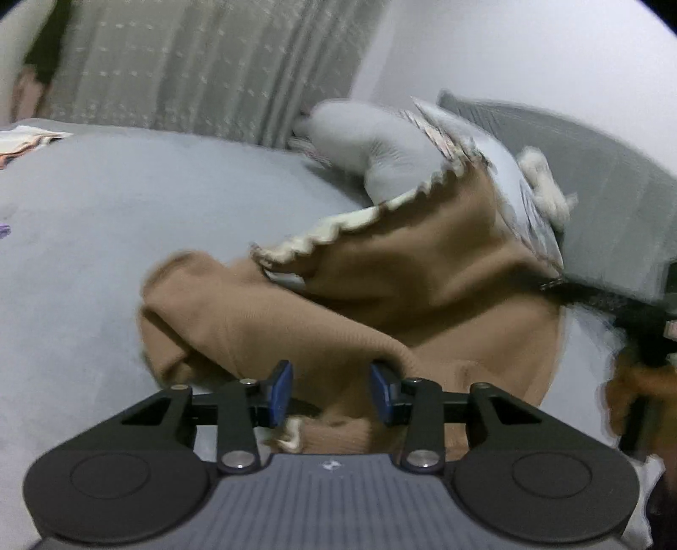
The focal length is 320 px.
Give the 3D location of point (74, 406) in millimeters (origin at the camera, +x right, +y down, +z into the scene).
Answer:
(-196, 87, 169)

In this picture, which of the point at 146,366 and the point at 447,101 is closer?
the point at 146,366

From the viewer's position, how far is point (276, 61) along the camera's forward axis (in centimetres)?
180.2

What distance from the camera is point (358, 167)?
3.018 feet

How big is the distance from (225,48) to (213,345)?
7.601 feet

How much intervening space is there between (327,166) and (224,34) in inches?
54.83

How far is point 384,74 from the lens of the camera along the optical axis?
2180 millimetres

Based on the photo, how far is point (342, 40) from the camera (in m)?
1.89

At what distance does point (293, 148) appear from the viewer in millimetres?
2147

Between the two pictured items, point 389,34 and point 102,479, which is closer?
point 102,479

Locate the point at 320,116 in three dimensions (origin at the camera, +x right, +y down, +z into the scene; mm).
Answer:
(-39, -656, 1048)

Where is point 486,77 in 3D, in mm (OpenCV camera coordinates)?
(939, -1297, 1401)

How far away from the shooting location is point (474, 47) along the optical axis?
1420 millimetres

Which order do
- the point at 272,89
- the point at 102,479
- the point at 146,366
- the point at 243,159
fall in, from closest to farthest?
the point at 102,479, the point at 146,366, the point at 243,159, the point at 272,89

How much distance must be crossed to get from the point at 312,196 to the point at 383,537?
2.906 feet

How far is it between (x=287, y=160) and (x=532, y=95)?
4.436 feet

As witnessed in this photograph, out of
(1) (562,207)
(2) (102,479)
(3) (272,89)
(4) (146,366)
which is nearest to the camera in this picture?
(2) (102,479)

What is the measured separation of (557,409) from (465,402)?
48.1 cm

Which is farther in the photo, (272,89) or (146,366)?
(272,89)

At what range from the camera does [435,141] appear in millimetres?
801

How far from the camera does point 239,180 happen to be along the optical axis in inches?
30.56

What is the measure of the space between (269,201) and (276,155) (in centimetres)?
68.3

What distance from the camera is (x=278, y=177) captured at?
36.62 inches
